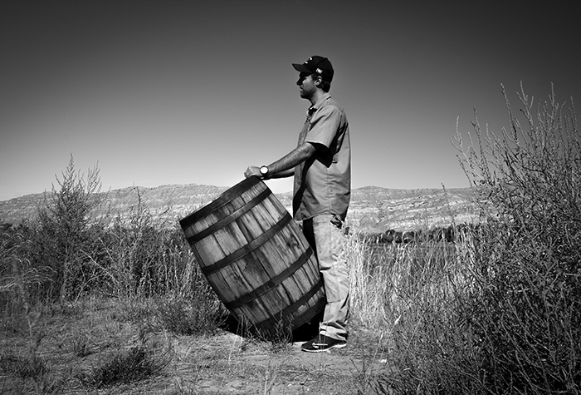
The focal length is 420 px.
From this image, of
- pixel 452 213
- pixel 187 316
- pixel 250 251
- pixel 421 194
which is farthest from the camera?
pixel 421 194

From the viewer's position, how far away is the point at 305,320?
12.6ft

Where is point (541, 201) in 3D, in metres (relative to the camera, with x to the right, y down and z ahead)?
(1.37, 0.02, 2.28)

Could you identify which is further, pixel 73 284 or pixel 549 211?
pixel 73 284

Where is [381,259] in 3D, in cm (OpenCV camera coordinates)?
(146, 100, 671)

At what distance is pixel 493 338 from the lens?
2.23 metres

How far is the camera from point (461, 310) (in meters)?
2.37

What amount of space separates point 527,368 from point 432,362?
0.44 meters

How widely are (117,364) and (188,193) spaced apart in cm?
3820

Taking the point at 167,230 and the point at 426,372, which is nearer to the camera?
the point at 426,372

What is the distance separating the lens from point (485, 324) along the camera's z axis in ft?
7.24

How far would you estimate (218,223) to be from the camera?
360 cm

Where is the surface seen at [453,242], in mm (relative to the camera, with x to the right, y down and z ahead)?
(2050, 563, 5262)

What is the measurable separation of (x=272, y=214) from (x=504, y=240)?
1.93 meters

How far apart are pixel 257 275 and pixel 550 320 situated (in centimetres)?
225

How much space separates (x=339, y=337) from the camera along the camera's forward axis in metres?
3.87

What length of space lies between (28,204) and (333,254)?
33.0 meters

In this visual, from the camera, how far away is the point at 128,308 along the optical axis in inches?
195

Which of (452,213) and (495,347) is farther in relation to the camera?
(452,213)

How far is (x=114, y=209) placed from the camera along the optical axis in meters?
8.79

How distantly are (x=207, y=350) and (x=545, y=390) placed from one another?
283 centimetres

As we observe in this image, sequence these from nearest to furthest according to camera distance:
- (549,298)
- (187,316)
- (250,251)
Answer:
(549,298) < (250,251) < (187,316)

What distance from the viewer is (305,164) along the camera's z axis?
404cm
